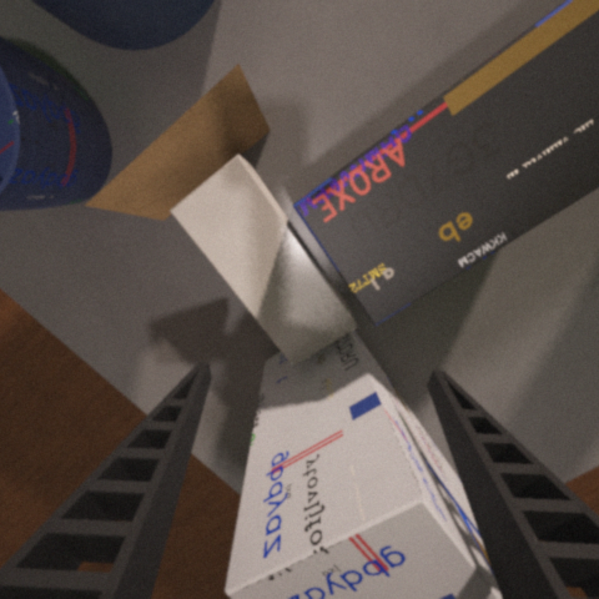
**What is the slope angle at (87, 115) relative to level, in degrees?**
86°

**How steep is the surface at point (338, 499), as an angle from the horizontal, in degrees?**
90°

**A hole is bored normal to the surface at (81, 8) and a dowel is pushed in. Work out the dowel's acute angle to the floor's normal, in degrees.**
87°

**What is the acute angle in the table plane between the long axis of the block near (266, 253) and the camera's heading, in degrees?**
31°

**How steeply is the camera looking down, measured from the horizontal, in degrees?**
72°

